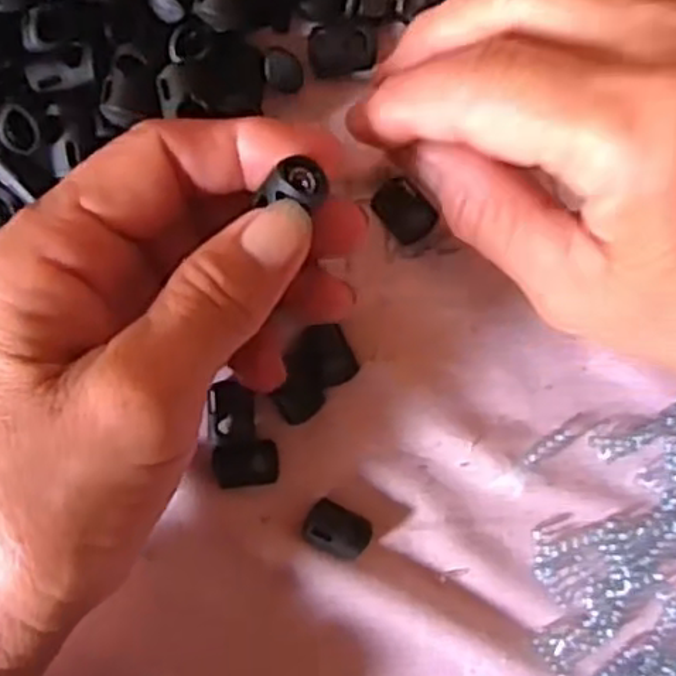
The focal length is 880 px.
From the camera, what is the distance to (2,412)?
0.190 m

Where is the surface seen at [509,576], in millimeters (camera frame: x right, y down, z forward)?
(55, 77, 277)

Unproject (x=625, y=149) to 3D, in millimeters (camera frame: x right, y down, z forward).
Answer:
(59, -38, 186)

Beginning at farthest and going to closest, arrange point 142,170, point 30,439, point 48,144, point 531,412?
point 531,412 > point 48,144 > point 142,170 > point 30,439

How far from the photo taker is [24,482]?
183 mm

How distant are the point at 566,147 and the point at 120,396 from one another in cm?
10.9

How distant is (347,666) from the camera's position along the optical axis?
0.274 metres

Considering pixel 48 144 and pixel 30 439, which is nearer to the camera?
pixel 30 439

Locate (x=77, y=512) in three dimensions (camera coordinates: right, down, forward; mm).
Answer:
(-56, 37, 184)

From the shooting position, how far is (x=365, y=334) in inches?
10.86

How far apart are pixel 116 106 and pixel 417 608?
0.173m

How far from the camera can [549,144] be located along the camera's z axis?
196mm

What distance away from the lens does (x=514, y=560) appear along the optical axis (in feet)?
0.910

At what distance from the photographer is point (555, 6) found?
0.205m

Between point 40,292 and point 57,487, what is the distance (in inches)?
1.73

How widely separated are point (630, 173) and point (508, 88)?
3.2 centimetres

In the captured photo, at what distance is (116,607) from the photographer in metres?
0.265

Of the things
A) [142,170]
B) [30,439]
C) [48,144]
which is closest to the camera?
[30,439]

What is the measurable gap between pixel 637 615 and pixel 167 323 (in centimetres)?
18.3

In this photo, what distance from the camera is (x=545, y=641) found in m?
0.274

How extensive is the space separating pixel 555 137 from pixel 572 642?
16.4 cm

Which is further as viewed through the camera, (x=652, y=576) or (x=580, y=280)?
(x=652, y=576)

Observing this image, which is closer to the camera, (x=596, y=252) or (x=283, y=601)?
(x=596, y=252)
